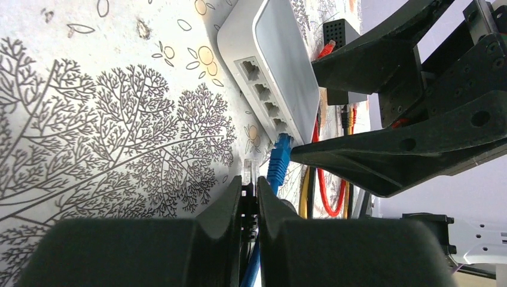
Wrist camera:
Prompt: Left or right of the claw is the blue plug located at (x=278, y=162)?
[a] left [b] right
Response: b

